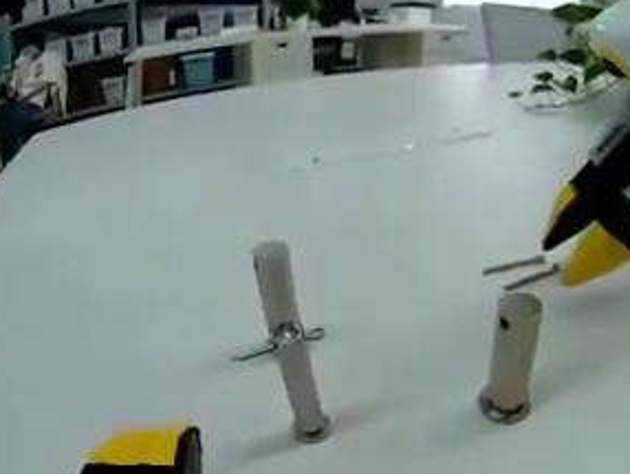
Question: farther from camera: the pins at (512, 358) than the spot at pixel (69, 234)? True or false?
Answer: False.

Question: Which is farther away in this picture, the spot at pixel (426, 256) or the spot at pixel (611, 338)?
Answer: The spot at pixel (426, 256).

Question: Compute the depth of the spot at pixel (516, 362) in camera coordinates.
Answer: About 18.6cm.

